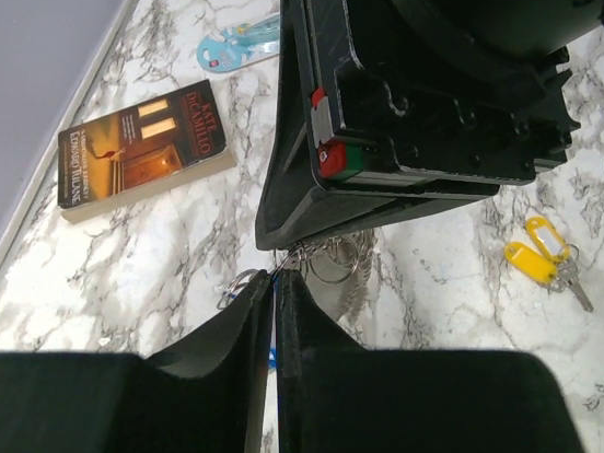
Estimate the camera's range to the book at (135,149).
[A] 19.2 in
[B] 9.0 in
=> A
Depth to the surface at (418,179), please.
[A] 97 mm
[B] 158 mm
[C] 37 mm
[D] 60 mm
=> A
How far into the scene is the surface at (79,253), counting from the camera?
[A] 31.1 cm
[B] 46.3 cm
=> B
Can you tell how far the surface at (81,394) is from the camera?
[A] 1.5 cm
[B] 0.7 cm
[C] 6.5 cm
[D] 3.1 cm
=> D
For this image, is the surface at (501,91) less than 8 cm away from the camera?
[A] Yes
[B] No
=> B
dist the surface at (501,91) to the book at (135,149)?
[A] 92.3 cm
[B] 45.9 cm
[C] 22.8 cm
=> B
